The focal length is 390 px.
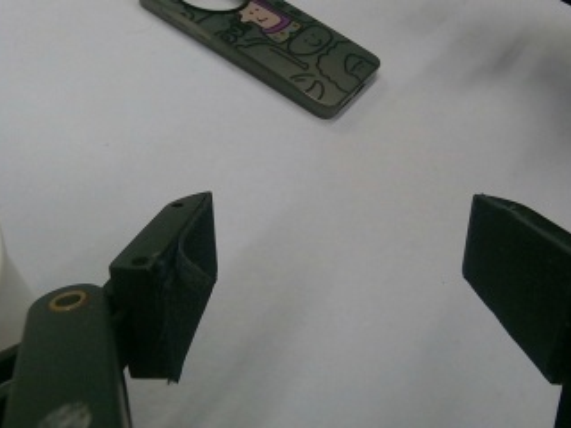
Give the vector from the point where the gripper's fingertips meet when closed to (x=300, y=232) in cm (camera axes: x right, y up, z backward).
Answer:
(-0.7, -0.8, -8.6)

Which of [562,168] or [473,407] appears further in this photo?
[562,168]

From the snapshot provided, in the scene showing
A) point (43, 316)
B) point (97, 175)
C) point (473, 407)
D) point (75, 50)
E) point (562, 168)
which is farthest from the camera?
point (562, 168)

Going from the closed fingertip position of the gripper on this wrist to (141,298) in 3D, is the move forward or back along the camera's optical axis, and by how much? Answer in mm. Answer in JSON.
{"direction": "back", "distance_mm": 41}

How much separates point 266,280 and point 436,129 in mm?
168

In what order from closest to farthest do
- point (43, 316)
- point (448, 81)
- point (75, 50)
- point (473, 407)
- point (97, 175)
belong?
point (43, 316) < point (473, 407) < point (97, 175) < point (75, 50) < point (448, 81)

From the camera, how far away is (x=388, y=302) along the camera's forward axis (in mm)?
185

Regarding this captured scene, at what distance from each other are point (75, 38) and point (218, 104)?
9.8cm

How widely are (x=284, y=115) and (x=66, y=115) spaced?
12.0 cm

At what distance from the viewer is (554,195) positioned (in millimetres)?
253

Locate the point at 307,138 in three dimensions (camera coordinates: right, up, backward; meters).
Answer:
(0.014, 0.046, -0.235)

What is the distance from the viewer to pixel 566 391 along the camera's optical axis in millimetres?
178

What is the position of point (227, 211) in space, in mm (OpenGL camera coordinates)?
(-29, 1, -195)

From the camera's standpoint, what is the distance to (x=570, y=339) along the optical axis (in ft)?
0.232

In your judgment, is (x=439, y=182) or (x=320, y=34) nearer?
(x=439, y=182)

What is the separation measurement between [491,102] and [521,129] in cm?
3.1

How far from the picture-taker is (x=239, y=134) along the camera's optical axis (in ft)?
0.738

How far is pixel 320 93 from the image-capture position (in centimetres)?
24.3

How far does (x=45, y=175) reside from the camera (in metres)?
0.186

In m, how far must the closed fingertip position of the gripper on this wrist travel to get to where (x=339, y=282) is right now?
0.082

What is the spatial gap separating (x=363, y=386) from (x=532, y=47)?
0.367 meters

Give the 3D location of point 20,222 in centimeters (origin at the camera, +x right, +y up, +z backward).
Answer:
(-11.4, -0.3, -17.1)

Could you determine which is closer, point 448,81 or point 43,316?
point 43,316

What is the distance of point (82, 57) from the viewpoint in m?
0.234

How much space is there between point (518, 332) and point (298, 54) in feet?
0.744

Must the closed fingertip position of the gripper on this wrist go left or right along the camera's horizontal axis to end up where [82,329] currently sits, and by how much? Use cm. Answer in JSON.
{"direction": "left", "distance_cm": 4.6}

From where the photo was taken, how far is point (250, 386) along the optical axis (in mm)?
153
